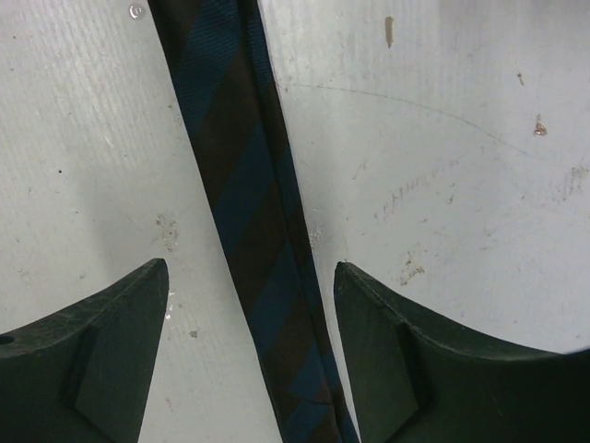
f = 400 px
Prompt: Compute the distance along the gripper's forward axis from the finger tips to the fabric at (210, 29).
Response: About 8.8 cm

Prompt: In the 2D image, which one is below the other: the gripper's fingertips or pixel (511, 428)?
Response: Pixel (511, 428)

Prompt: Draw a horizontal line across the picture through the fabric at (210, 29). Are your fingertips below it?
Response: Yes

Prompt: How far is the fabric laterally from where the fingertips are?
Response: Left by 1.7 cm

